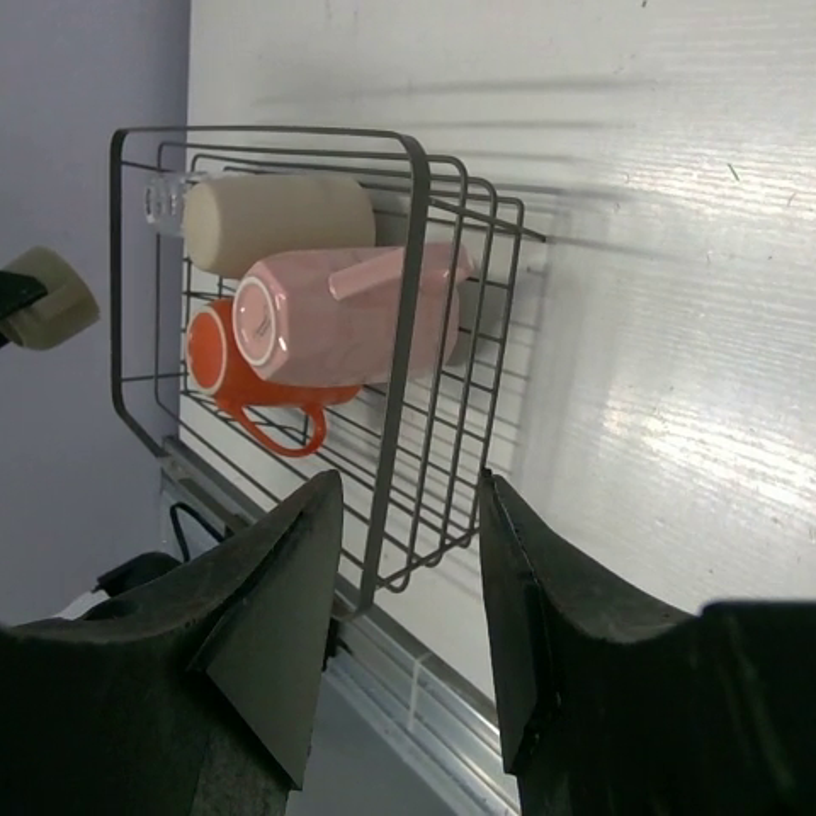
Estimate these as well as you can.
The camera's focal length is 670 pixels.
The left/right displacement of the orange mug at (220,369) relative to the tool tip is 5.0 inches to the left.
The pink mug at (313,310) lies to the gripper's left.
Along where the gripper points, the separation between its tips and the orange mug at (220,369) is 7.8 inches.
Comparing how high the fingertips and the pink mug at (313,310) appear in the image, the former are lower.
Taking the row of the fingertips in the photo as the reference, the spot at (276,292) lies above it.
